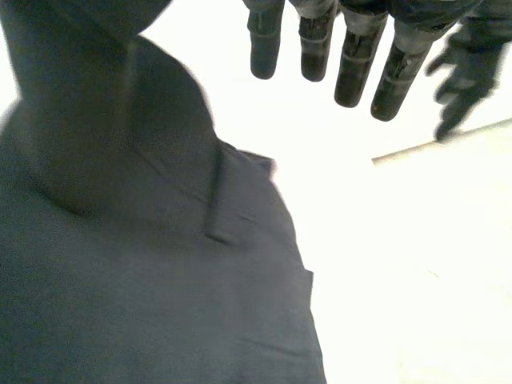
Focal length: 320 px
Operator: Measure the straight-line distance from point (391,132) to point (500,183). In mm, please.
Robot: 264 millimetres
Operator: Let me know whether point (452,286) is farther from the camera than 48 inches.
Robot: No
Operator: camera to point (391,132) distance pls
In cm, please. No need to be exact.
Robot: 83 centimetres
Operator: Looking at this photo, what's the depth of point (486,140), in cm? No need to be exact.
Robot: 75 centimetres
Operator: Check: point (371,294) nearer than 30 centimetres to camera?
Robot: No
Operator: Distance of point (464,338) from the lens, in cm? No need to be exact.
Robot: 58 centimetres
